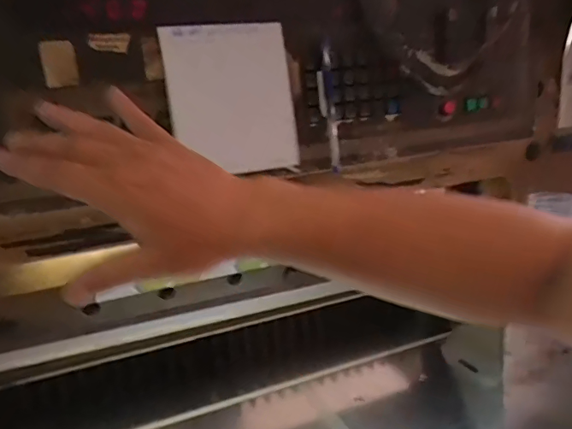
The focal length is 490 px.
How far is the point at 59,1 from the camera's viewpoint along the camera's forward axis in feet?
1.412

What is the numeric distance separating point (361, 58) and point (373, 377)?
0.693 m

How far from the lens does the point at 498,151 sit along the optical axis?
66.6 cm

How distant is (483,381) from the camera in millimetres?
751

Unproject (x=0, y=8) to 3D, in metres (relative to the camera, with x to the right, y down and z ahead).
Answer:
(-0.236, -0.170, 0.405)

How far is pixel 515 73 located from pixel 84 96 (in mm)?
537

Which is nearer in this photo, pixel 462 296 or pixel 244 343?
pixel 462 296

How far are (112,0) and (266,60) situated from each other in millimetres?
154

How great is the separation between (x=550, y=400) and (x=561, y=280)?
496 millimetres

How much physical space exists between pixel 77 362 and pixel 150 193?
476mm

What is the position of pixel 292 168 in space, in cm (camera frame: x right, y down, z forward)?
(0.8, -5.1, 54.2)

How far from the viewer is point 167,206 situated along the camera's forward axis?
12.53 inches

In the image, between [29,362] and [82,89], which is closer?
[82,89]

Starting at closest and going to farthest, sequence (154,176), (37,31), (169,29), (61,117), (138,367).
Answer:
(154,176)
(61,117)
(37,31)
(169,29)
(138,367)

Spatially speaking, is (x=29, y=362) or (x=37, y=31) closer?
(x=37, y=31)

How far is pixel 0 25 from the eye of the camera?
0.405 meters

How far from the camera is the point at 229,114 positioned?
512 mm

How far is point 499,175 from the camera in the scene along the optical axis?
27.97 inches

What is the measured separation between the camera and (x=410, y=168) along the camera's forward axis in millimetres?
643

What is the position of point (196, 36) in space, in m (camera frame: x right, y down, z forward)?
(-0.087, -0.174, 0.477)

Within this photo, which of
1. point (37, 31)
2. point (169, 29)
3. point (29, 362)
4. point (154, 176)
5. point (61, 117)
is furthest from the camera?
point (29, 362)

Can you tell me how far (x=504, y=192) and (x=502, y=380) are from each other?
0.280 m

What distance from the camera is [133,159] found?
330 millimetres
